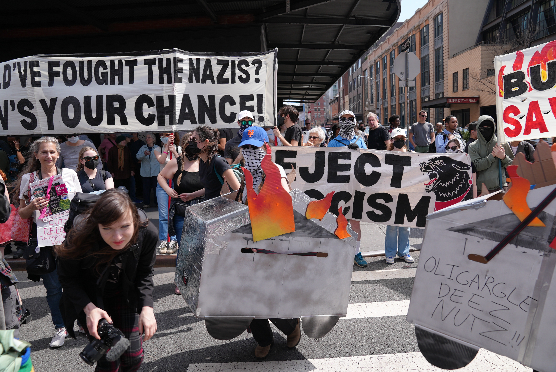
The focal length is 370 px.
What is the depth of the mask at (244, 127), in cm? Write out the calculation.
Endpoints: (242, 121), (242, 137)
Actual size ≈ 19.7 cm
Size in the image = 137 - 121 = 16 px
Depth = focal length * actual size / size in the image = 370 * 19.7 / 16 = 455.6 cm
